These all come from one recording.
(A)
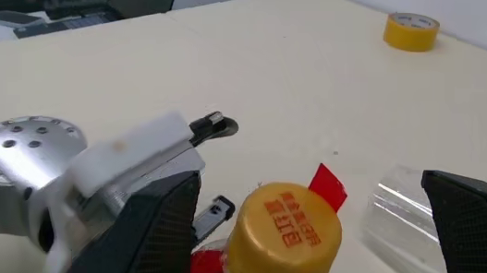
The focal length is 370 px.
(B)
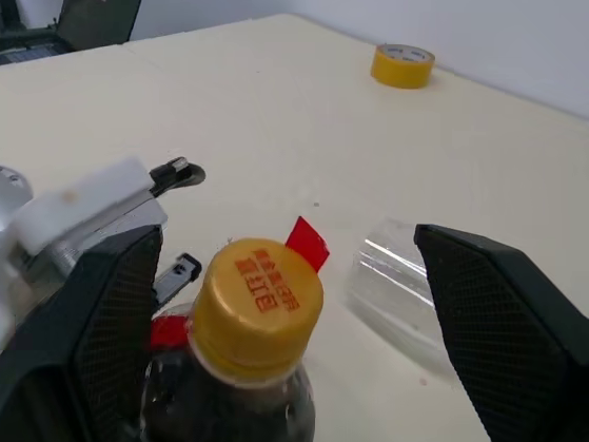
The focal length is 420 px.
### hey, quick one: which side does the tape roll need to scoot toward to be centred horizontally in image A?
Left.

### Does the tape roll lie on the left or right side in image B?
Right.

